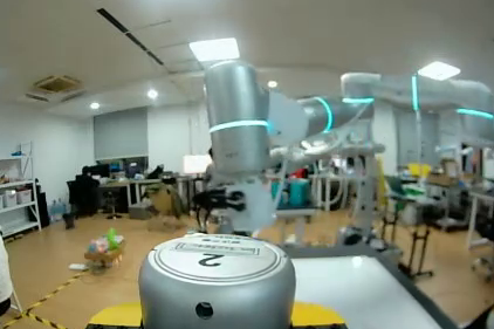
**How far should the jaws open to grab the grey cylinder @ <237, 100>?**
Something like 9.8 centimeters.

